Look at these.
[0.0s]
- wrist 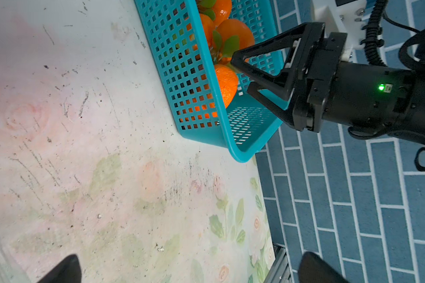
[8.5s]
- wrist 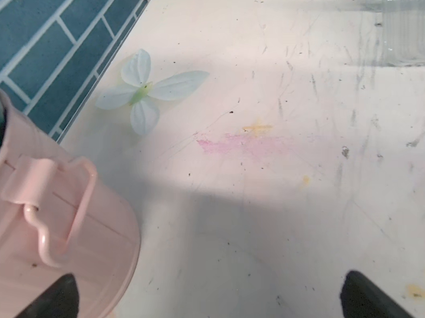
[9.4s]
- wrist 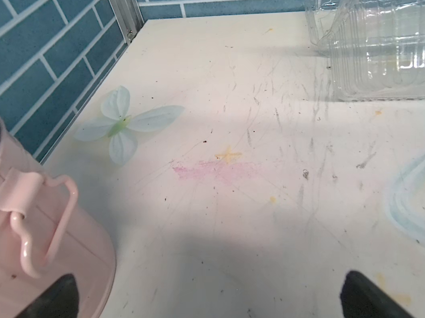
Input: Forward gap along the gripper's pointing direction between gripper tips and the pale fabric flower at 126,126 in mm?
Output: 187 mm
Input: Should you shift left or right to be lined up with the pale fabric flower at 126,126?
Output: Left
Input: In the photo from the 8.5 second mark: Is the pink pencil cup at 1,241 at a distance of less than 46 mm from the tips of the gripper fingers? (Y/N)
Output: N
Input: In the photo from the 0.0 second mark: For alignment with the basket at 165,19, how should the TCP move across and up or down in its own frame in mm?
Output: Left: 31 mm, then up: 75 mm
